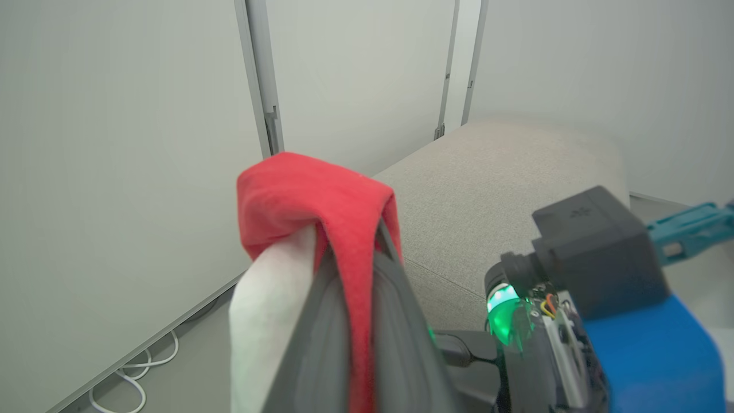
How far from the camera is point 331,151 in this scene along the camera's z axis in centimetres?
93.4

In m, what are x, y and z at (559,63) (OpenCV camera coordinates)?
(0.774, -0.540, 1.098)

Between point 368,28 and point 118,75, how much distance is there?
68.7 cm

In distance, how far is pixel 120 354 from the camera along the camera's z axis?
0.568 m

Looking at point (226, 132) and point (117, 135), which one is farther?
point (226, 132)

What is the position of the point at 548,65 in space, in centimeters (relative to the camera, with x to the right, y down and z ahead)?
(74.2, -54.1, 112.3)

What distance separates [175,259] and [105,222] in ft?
0.535

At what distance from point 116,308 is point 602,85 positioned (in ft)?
5.390

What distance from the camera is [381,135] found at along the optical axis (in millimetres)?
1135

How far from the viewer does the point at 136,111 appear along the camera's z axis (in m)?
0.483

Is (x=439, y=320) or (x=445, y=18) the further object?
(x=445, y=18)

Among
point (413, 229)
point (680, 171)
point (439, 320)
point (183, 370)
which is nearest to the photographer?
point (439, 320)

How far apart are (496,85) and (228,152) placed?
46.73 inches

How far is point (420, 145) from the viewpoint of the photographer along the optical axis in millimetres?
1448

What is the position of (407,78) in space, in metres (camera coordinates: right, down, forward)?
(0.164, -0.488, 1.139)

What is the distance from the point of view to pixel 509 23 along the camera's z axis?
1149 millimetres

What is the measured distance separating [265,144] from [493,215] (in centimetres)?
56.8

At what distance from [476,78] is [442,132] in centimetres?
32.8

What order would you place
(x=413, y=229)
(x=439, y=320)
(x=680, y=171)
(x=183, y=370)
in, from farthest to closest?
(x=680, y=171) → (x=183, y=370) → (x=413, y=229) → (x=439, y=320)

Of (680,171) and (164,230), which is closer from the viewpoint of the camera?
(164,230)

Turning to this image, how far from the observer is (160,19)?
1.544 feet

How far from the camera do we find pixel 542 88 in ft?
3.836

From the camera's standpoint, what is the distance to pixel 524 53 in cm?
115.8
